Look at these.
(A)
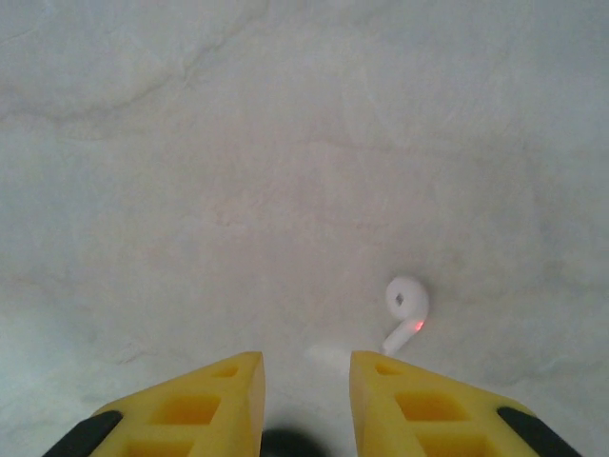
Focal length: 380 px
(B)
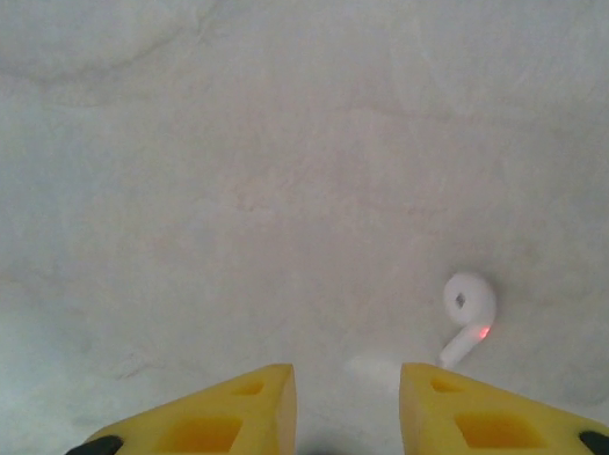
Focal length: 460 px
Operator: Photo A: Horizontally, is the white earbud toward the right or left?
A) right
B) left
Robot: A
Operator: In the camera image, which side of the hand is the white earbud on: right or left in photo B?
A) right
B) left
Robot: A
